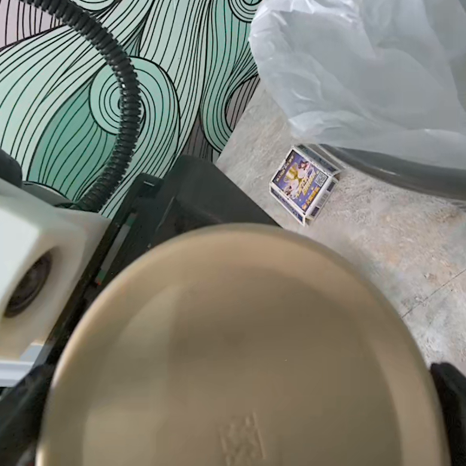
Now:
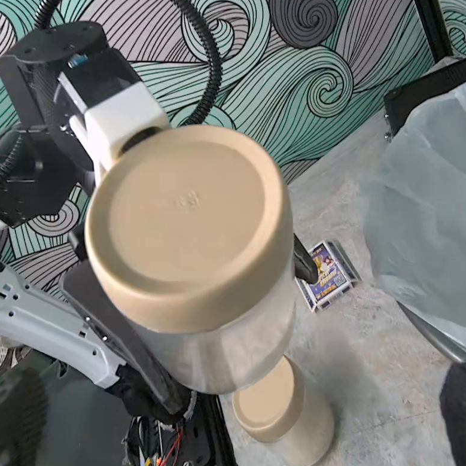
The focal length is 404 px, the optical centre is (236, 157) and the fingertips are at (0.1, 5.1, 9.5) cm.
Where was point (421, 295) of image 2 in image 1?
[353, 122]
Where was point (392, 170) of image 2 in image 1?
out of view
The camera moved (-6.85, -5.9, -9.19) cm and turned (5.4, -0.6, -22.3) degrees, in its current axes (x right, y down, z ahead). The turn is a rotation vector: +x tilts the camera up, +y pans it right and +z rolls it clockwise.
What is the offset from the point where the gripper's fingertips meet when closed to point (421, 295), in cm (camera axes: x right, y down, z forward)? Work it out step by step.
In image 1: (353, 122)
Lens distortion: small, but non-square pixels can throw off triangulation
Depth ≈ 25.4 cm
Right of the camera ≈ 11.6 cm
Down from the camera ≈ 8.1 cm
From the fingertips = (right, down, depth) − fingertips = (11.6, 8.1, 25.4) − (0.1, 5.1, 9.5) = (11.5, 3.0, 15.9) cm
Between the fingers? no
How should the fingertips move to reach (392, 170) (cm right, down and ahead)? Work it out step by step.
In image 1: out of view, so can't triangulate
Depth ≈ 32.0 cm
Right of the camera = (x − centre x) × depth ÷ focal length = (392 − 236) × 32.0 ÷ 404 = 12.4 cm
Down from the camera = (y − centre y) × depth ÷ focal length = (170 − 157) × 32.0 ÷ 404 = 1.0 cm
From the fingertips = (right, down, depth) − fingertips = (12.4, 1.0, 32.0) − (0.1, 5.1, 9.5) = (12.3, -4.1, 22.5) cm
Between the fingers? no
